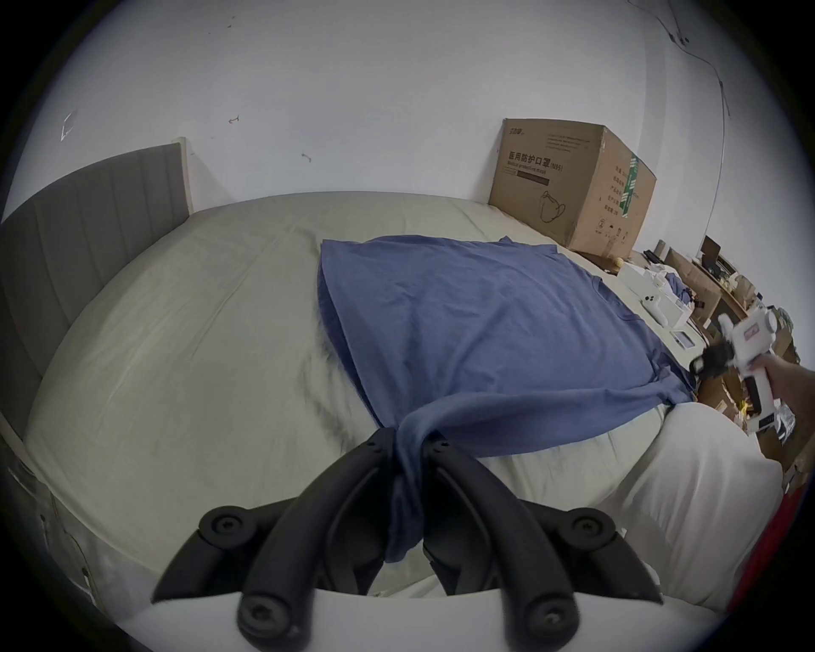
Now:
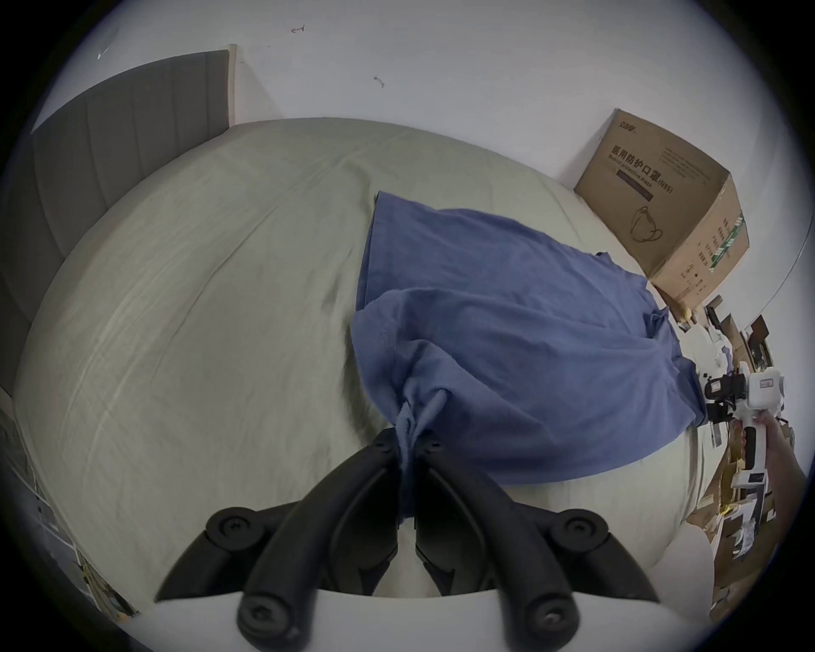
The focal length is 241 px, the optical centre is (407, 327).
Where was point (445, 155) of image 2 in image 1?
[368, 206]
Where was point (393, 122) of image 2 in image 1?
[324, 189]
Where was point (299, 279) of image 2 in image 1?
[283, 291]
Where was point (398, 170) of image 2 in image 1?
[333, 224]
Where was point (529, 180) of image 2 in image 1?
[440, 206]
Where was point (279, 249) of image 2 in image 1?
[267, 280]
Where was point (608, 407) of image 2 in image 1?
[506, 315]
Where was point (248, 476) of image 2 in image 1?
[266, 380]
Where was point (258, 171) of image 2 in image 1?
[234, 243]
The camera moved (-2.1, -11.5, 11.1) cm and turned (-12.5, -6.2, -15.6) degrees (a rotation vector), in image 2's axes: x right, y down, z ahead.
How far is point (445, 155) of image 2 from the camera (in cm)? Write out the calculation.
Same point in image 1: (368, 206)
Lens distortion: too large to triangulate
Estimated depth ≈ 50.1 cm
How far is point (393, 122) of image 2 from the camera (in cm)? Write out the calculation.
Same point in image 1: (324, 189)
Lens distortion: too large to triangulate
Estimated depth ≈ 67.8 cm
